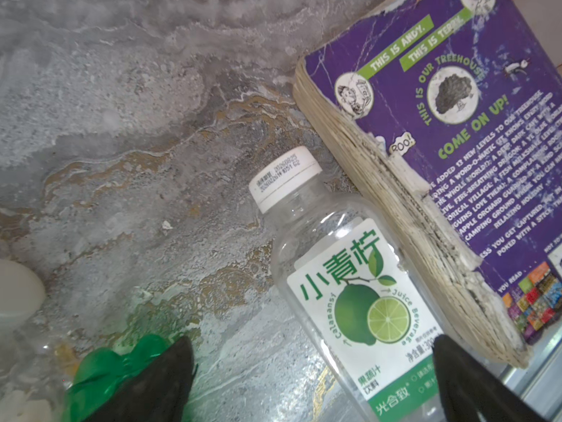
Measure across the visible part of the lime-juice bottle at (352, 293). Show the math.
Real span ≈ 6.2 cm
Edges: (303, 325), (407, 259)
Span in the image = sqrt((407 - 303)^2 + (325 - 259)^2) = 123 px
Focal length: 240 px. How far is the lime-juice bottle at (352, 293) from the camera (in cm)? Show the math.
Distance = focal length * real span / span in the image = 240 * 6.2 / 123 = 12.1 cm
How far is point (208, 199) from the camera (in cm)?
16.2
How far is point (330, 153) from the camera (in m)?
0.161
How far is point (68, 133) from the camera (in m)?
0.158
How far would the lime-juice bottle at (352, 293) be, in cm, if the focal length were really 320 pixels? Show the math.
Distance = focal length * real span / span in the image = 320 * 6.2 / 123 = 16.1 cm
